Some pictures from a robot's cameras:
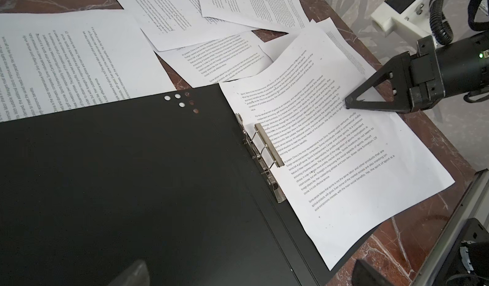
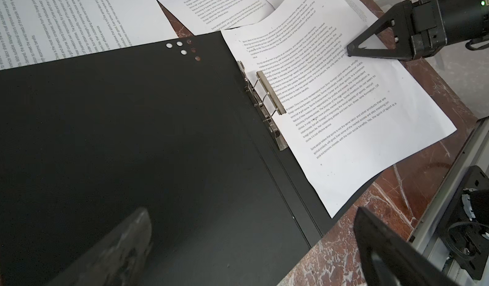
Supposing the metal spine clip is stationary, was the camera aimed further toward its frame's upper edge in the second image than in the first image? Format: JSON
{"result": "no"}

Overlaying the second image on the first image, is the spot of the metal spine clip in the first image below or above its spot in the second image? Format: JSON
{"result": "below"}

